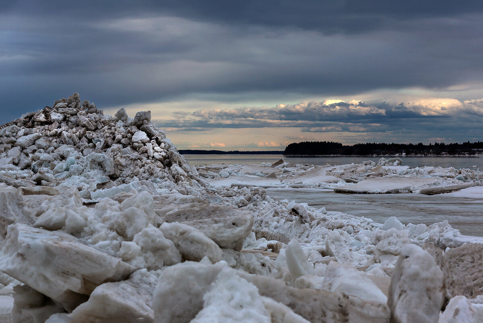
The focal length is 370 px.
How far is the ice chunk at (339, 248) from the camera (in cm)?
359.0
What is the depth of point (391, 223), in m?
4.715
